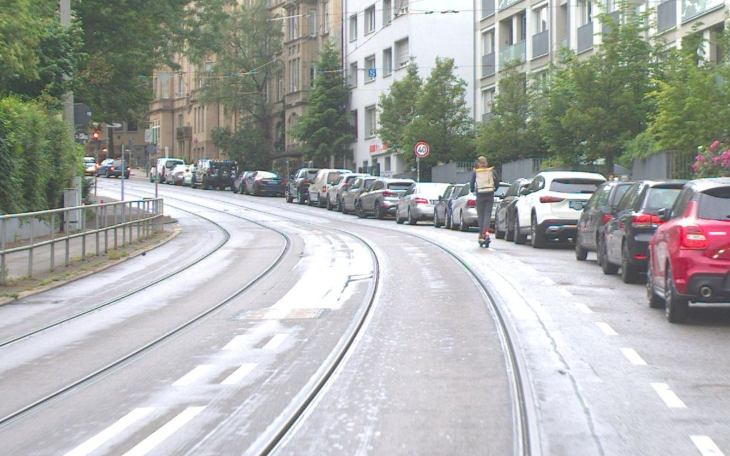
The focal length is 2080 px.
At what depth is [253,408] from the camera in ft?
44.5

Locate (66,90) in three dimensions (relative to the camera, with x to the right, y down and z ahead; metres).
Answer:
(-7.29, -3.34, 51.10)

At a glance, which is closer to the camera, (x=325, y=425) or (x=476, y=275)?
(x=325, y=425)

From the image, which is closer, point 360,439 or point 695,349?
point 360,439

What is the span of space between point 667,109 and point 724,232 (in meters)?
44.2

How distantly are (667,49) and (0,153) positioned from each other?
3072 cm

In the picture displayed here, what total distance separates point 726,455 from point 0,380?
21.6 ft

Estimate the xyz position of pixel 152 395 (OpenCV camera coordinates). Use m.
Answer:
(-1.46, 1.15, 14.48)

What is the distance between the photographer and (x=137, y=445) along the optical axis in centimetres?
1168

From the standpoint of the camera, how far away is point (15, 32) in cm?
4001

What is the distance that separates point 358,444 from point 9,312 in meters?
12.2

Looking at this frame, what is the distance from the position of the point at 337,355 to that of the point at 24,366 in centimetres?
260

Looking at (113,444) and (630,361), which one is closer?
(113,444)

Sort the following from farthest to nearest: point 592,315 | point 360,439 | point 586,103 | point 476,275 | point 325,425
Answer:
point 586,103, point 476,275, point 592,315, point 325,425, point 360,439

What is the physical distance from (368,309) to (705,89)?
36952mm

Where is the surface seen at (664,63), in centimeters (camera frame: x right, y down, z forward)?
(927, -505, 6412)

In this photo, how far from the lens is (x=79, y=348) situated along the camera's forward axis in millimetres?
18752

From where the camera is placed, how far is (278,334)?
20.0 meters

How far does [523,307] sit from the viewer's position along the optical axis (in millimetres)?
23117

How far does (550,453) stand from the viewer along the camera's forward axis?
1119 centimetres

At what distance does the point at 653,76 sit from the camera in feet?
209

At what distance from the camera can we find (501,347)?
710 inches

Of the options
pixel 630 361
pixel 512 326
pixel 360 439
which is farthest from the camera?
pixel 512 326
